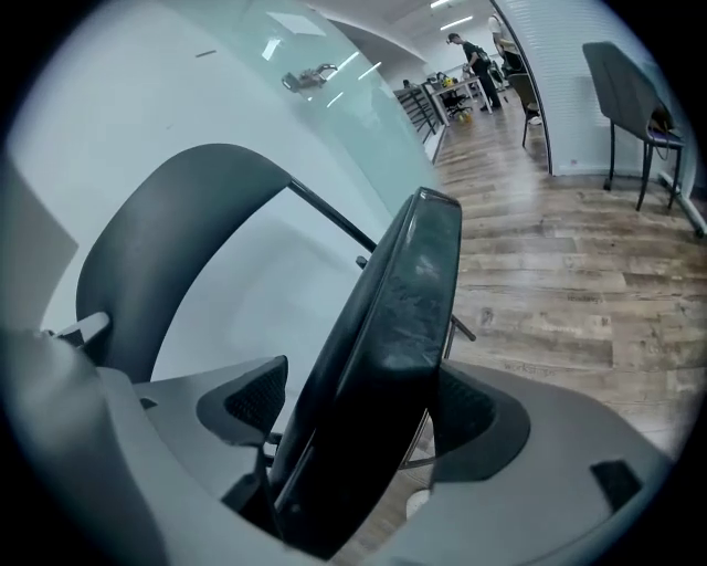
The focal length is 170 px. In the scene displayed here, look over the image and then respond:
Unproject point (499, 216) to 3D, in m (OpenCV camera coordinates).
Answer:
(0.873, -0.385, 0.777)

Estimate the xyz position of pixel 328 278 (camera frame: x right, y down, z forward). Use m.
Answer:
(-0.093, -0.007, 0.588)

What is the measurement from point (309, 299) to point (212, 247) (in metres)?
0.363

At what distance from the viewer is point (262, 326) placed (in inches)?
17.23

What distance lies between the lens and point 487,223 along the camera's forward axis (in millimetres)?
809

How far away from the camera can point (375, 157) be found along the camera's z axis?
580 mm

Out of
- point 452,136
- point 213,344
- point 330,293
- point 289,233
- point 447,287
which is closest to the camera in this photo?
point 447,287

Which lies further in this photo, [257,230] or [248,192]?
[257,230]

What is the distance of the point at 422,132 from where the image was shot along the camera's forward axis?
6.632ft

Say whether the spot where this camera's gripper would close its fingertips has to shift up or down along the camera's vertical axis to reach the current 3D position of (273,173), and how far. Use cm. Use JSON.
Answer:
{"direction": "up", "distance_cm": 23.7}

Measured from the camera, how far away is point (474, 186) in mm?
1057

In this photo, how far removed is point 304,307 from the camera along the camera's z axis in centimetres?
52.7

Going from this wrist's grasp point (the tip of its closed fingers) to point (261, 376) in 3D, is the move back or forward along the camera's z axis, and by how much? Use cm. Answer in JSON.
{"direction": "back", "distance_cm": 3.2}

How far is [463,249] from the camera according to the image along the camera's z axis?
83.2 cm

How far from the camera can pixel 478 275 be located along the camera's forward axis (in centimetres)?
69.1

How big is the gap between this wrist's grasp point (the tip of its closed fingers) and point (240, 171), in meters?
0.296

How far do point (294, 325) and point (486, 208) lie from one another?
127.7 cm

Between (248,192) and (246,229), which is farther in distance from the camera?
(246,229)

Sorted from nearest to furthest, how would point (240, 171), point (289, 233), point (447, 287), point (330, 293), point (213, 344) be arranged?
point (447, 287)
point (240, 171)
point (213, 344)
point (289, 233)
point (330, 293)

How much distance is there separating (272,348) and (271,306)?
130mm

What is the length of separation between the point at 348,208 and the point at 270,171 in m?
0.441

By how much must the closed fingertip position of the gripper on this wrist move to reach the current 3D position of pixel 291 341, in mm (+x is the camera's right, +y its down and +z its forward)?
(-196, 142, 388)

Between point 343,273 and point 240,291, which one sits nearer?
point 240,291

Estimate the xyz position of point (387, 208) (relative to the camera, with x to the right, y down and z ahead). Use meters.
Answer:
(0.129, -0.286, 0.626)

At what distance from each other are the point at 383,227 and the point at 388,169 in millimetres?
272

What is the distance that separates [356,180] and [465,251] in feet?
2.239

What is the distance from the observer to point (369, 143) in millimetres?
558
